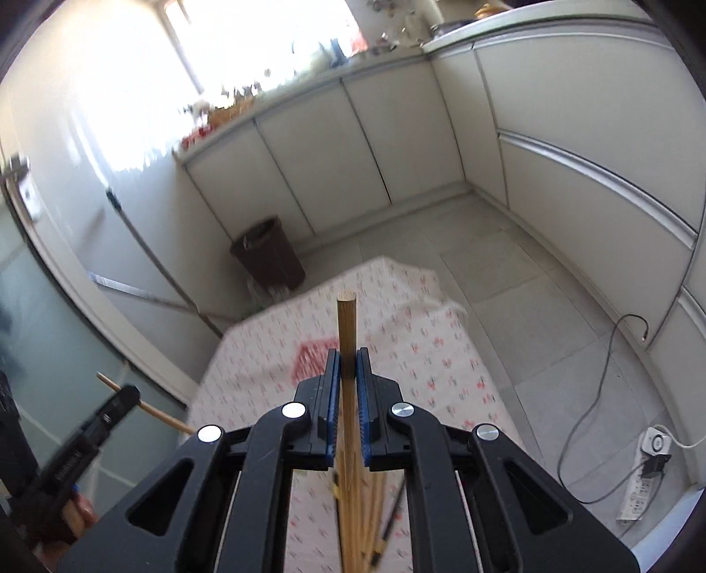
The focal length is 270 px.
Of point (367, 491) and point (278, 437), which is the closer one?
point (278, 437)

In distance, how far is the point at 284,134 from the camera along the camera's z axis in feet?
3.330

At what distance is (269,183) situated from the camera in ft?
3.766

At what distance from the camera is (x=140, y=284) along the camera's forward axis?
65.9 centimetres

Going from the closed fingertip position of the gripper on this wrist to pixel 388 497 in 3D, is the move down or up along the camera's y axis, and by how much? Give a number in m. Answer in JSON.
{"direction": "down", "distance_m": 0.234}

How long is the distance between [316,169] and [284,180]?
5.98 inches

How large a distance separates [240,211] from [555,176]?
1.286 metres

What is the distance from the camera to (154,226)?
30.94 inches

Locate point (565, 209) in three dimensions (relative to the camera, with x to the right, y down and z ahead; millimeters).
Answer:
(599, -227, 547)

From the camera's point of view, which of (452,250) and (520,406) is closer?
(520,406)

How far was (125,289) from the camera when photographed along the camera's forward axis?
0.546 meters

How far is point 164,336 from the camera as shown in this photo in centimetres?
70.1

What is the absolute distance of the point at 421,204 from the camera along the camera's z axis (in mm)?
1294

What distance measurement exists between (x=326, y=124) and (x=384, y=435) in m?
1.207

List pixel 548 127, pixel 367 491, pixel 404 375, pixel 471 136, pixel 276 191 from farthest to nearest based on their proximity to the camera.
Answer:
pixel 276 191
pixel 471 136
pixel 548 127
pixel 404 375
pixel 367 491

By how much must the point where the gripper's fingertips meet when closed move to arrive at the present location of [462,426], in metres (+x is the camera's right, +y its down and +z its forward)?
(0.155, 0.148, 0.186)

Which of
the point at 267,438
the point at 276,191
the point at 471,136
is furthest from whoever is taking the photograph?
the point at 276,191

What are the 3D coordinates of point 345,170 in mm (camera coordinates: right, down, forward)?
(-12, -547, 1150)

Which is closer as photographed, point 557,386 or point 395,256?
point 557,386

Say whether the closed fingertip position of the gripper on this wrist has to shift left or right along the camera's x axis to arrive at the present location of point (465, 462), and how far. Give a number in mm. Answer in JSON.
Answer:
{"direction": "right", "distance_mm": 32}

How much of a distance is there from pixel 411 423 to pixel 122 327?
2.165 feet

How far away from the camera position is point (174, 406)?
1.775ft

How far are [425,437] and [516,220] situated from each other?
1132mm

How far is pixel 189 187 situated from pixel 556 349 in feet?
5.003

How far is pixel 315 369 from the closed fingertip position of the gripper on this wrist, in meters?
0.284

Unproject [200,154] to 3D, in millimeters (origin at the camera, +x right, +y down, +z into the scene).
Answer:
(-683, -631, 1007)

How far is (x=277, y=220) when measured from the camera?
3.654 ft
